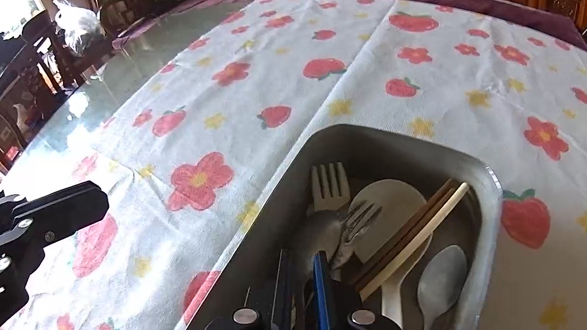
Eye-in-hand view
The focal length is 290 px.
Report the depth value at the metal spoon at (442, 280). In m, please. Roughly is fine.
Roughly 0.15 meters.
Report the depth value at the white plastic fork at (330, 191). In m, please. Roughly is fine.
Roughly 0.19 meters.
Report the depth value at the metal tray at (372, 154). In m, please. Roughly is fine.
Roughly 0.18 meters.
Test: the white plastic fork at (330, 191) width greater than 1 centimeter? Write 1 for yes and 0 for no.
1
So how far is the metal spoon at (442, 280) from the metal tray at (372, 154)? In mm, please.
Roughly 90 millimeters.
